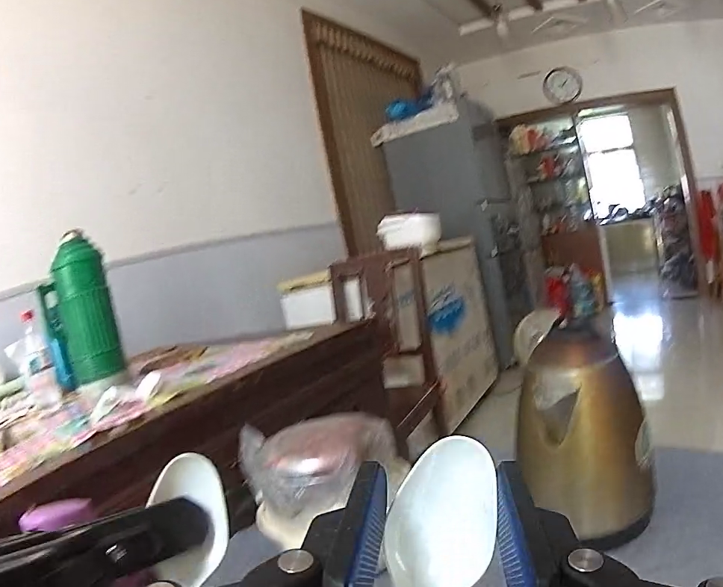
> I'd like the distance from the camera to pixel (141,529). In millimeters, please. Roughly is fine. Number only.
122
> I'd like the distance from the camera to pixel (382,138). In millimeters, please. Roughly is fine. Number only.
3151
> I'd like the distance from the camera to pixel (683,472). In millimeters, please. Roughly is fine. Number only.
437
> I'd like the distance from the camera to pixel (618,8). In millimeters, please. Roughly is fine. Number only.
2246
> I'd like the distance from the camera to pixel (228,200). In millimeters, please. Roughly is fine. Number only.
2047
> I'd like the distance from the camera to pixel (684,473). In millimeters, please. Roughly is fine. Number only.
433
